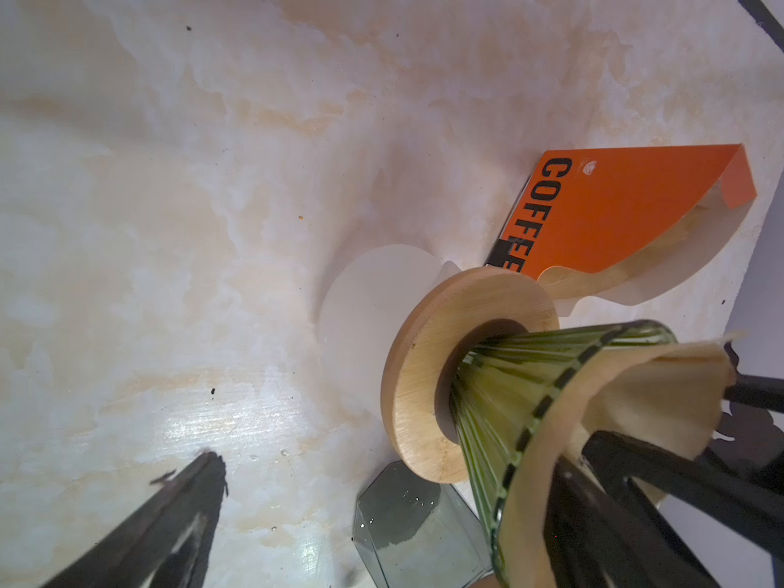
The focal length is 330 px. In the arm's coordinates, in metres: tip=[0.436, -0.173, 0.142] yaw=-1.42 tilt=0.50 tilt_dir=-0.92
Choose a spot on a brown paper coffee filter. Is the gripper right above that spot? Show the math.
Brown paper coffee filter: pixel (642, 393)
Where the gripper would land: (283, 324)
Gap right in the picture ≈ 0.107 m
Gap up in the picture ≈ 0.004 m
Picture right, in the arm's axes = (cos(yaw), sin(yaw)) = (cos(-1.42), sin(-1.42)) = (0.150, -0.989)
Picture up, in the arm's axes = (-sin(yaw), cos(yaw)) = (0.989, 0.150)
Move = gap right · picture right + gap up · picture up = 0.107 · (0.150, -0.989) + 0.004 · (0.989, 0.150) = (0.020, -0.105) m
Target = tip + move = (0.436, -0.173) + (0.020, -0.105) = (0.456, -0.278) m
Length of the move = √(0.020² + (-0.105)²) = 0.107 m
Lined up (within 0.02 m)? 0.107 ≥ 0.02, so no
